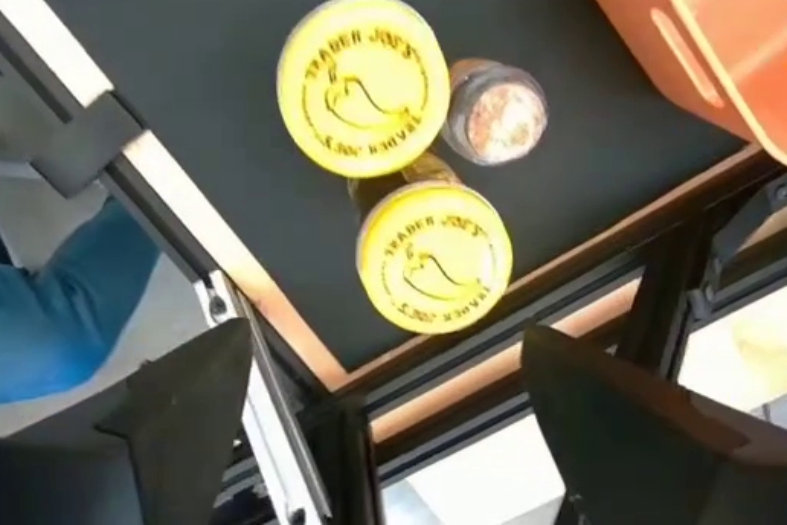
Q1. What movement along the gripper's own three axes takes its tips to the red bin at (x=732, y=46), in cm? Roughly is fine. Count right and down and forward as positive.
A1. 17, -7, 15

